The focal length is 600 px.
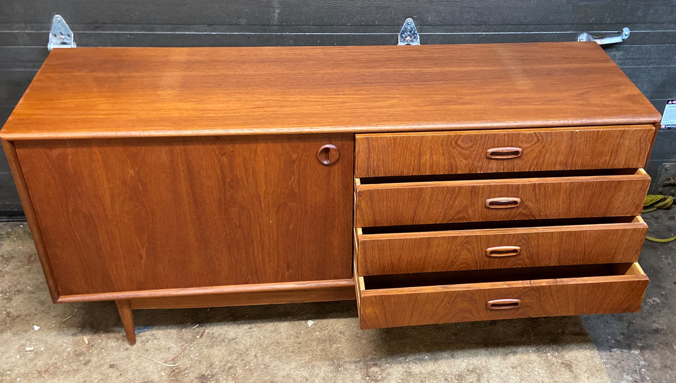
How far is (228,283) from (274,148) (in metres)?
0.41

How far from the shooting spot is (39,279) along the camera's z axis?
1836mm

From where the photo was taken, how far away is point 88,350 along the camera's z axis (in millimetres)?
1625

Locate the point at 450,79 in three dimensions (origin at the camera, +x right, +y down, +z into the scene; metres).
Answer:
(0.28, -0.28, 1.48)

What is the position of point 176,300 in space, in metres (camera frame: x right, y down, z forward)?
(-0.44, 0.30, 1.63)

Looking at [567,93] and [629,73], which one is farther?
[629,73]

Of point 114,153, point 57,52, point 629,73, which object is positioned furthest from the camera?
point 629,73

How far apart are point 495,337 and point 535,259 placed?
346mm

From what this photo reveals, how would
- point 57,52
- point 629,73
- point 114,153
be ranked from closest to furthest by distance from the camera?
point 114,153 → point 57,52 → point 629,73

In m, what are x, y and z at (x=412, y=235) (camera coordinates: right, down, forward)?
(0.17, 0.10, 1.34)

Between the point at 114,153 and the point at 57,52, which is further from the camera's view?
the point at 57,52

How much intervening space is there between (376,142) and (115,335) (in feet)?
3.12

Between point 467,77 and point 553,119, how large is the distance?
0.88 ft

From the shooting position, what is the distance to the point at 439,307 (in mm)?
1389

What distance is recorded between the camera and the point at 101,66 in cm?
150

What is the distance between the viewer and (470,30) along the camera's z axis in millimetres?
1752

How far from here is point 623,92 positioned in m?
1.41

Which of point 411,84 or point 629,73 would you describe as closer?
point 411,84

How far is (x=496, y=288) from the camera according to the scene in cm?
138

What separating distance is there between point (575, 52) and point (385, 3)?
1.75 ft

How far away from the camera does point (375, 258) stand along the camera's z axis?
1356mm

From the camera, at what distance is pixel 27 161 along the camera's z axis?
1270 millimetres

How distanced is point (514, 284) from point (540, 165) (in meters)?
0.28
